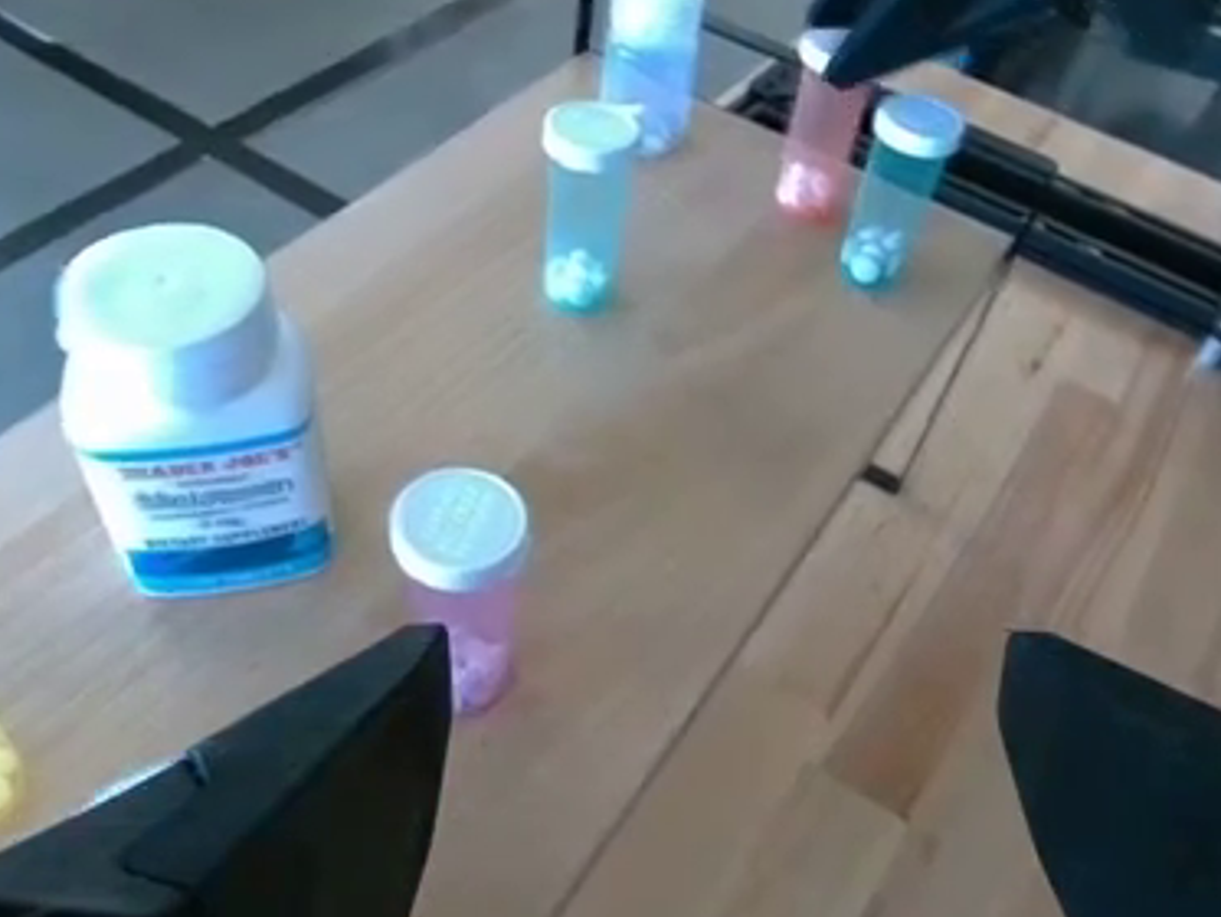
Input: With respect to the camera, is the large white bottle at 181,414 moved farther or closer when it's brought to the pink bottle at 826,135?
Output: Farther
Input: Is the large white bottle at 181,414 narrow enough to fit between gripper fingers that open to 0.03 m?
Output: No
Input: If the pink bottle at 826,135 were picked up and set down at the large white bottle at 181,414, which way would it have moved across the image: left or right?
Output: Left
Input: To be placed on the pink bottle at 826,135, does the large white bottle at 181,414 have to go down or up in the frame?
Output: Up
